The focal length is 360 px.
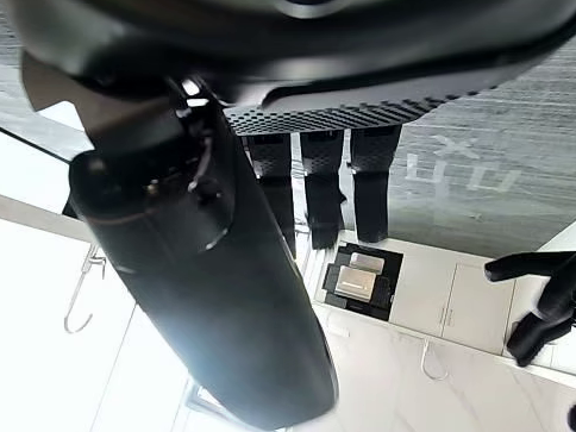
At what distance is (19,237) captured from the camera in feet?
3.048

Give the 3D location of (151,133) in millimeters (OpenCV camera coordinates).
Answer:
(-24, -15, 64)

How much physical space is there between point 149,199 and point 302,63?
0.120 ft

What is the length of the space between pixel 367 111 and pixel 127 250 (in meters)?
0.067

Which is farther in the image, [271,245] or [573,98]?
[573,98]

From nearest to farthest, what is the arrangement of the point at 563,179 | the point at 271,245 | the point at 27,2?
the point at 27,2 < the point at 271,245 < the point at 563,179

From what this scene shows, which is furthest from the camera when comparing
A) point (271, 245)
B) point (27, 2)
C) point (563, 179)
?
point (563, 179)

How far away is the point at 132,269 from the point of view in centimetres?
7.3

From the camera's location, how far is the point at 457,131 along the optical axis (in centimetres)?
129.6

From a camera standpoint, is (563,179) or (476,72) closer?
(476,72)

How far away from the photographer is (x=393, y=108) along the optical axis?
0.270ft

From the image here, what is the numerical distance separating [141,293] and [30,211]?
1.012 m

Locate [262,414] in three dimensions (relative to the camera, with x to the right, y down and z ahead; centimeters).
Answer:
(-0.7, 5.5, 9.8)

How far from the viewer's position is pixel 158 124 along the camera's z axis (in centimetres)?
6.4

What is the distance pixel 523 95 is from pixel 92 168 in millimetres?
1246

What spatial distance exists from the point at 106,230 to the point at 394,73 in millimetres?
60

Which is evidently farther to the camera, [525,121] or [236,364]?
[525,121]

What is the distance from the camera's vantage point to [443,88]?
70 mm

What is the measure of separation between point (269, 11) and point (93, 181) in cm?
4.4

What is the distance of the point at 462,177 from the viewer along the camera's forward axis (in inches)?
63.68

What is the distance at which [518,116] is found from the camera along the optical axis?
1.130 metres

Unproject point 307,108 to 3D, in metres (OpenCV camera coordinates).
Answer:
(0.004, -0.021, 0.073)

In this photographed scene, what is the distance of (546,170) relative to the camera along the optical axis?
4.515 feet
